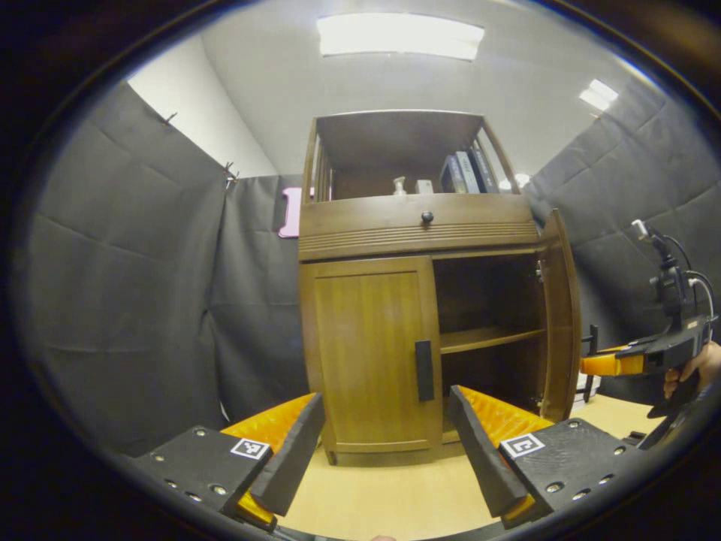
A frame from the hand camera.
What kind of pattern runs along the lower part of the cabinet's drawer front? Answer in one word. Grooves
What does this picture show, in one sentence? It shows a wide, rounded view from a gripper facing a wooden cabinet with one door open, while a second handheld gripper is visible on the right.
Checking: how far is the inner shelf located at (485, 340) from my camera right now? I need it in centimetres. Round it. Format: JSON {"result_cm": 48}
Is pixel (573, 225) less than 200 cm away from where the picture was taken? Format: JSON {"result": true}
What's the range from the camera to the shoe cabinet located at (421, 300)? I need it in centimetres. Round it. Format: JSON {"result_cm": 49}
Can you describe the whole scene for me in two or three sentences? A brown wooden cabinet stands on a light wood-coloured surface, with its right door open to show empty shelving and a few books and small items in the open section at the top. Two black and orange gripper fingers reach in from the bottom, and a hand holds another similar device on the right. Dark fabric panels hang around the area, and bright lights shine from the ceiling.
